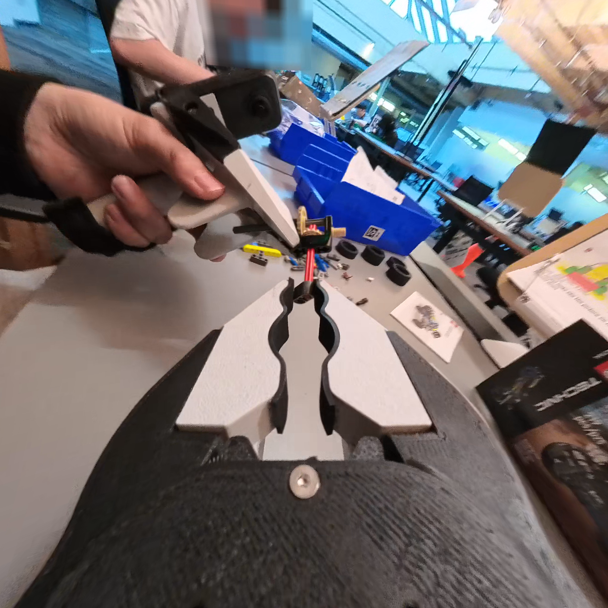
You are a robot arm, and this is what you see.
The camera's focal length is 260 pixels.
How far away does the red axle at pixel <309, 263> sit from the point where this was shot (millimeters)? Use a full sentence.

The camera is separated from the red axle at pixel <309, 263> by 141 millimeters.

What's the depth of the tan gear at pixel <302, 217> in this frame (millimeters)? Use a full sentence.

The tan gear at pixel <302, 217> has a depth from the camera of 150 millimeters.

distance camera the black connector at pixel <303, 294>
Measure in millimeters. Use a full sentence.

The depth of the black connector at pixel <303, 294> is 135 millimeters.

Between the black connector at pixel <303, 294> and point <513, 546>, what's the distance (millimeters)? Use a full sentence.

The 3D distance between the black connector at pixel <303, 294> and point <513, 546> comes to 109 millimeters.

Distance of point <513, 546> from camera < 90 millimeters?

yes

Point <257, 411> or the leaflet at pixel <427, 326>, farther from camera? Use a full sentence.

Between point <257, 411> and the leaflet at pixel <427, 326>, the object deeper in the scene is the leaflet at pixel <427, 326>.

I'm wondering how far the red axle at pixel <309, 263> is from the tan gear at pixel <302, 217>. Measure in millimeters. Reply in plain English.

Straight-line distance, the tan gear at pixel <302, 217> to the red axle at pixel <309, 263>: 30 millimeters.

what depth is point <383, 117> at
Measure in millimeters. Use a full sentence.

The distance between the lens and point <383, 117> is 4169 millimeters.

